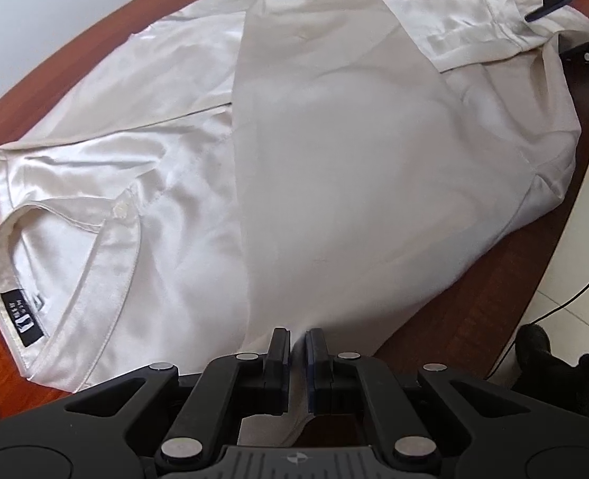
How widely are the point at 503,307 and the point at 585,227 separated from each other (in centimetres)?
110.5

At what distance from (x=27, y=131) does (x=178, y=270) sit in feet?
1.052

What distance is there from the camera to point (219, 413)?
7.3cm

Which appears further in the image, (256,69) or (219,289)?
(256,69)

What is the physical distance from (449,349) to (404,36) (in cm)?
26.6

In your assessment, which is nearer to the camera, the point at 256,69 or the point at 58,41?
the point at 256,69

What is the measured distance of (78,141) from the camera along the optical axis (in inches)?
12.78

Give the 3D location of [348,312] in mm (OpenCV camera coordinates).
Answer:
(23, 31, 168)

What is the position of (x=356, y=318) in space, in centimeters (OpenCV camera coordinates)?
(2.7, 3.4, 16.9)

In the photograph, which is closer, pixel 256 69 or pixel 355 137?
pixel 355 137

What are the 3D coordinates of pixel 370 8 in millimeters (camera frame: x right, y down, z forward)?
(77, -236, 350)

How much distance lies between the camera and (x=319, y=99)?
277 millimetres

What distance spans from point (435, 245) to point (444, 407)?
0.404 ft

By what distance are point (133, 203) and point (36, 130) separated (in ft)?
0.679

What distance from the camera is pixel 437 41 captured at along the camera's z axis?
1.014ft

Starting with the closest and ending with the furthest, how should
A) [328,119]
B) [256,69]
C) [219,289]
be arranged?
[219,289], [328,119], [256,69]

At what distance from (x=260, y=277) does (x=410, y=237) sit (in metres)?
0.078

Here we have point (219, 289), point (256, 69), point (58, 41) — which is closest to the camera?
point (219, 289)

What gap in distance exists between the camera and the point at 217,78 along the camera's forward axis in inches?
13.23

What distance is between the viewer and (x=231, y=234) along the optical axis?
0.240 metres

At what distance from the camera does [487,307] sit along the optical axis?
193mm

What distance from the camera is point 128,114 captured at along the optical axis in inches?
13.06

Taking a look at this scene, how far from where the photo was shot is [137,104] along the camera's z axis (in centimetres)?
33.7
